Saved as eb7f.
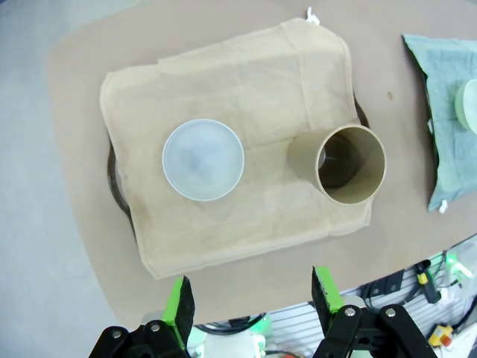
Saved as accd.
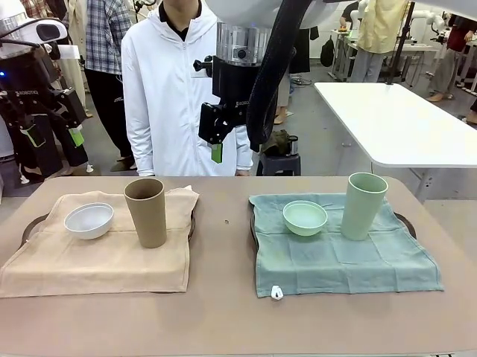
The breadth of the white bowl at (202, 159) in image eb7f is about 12.6 cm.
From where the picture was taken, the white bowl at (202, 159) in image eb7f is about 40.7 cm away.
